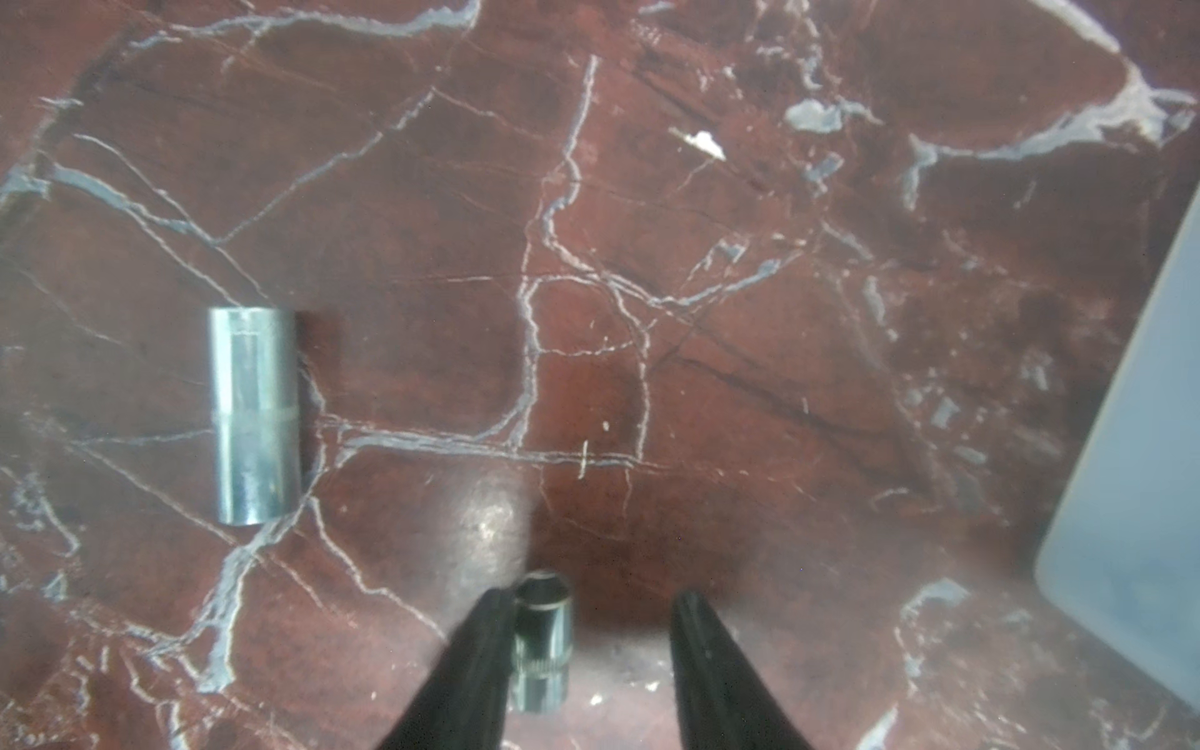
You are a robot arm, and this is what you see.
the longer socket seen at [254, 415] length estimate (inches) = 1.9
the longer socket seen at [254, 415] depth (inches) = 3.9
distance camera to the short steel socket seen at [542, 650] (inches) = 4.1
